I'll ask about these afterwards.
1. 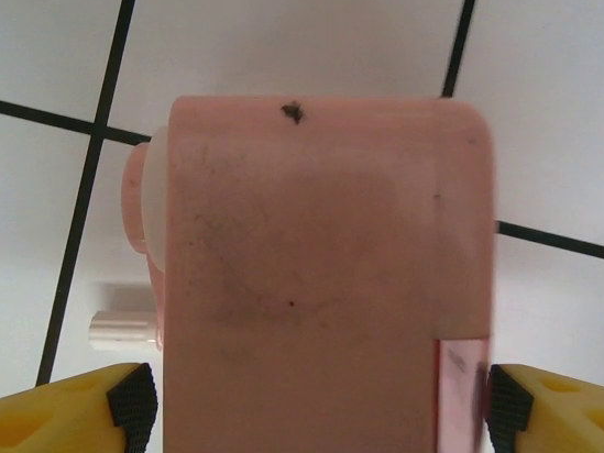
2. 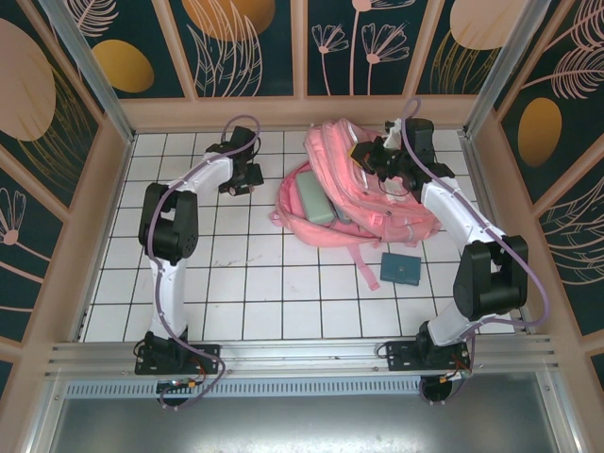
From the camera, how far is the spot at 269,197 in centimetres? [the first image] 7.8
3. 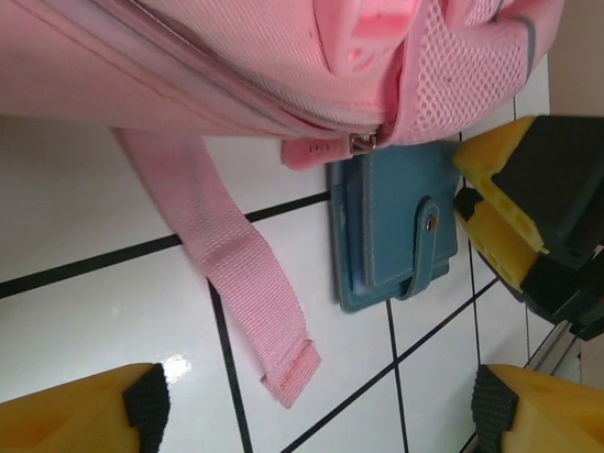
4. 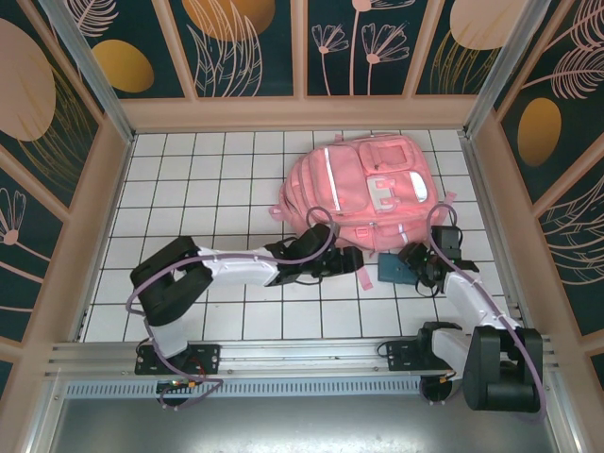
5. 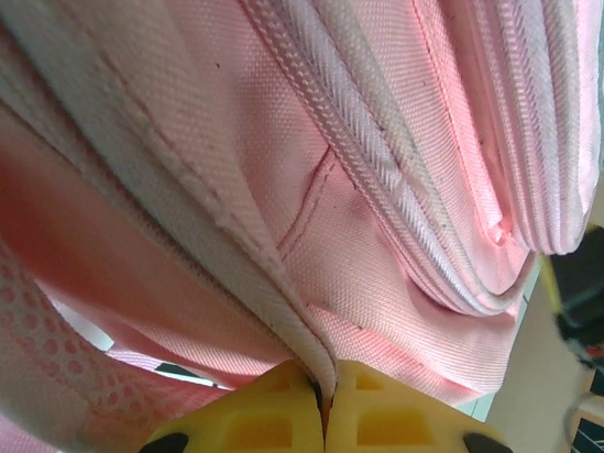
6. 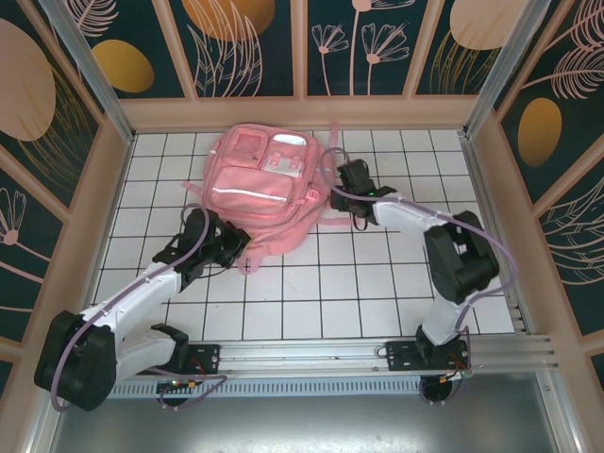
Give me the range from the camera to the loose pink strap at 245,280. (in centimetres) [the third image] 15.9
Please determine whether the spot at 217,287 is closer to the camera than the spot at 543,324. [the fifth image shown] Yes.
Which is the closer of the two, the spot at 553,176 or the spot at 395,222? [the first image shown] spot at 395,222
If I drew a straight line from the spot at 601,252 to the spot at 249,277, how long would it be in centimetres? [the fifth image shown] 27.2
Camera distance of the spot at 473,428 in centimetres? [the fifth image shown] 6.4
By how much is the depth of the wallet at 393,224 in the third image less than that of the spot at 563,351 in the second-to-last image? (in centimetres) 49.6
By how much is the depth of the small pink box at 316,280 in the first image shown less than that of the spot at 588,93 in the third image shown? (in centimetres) 35.9
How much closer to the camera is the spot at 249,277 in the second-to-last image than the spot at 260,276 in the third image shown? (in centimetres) 9.2
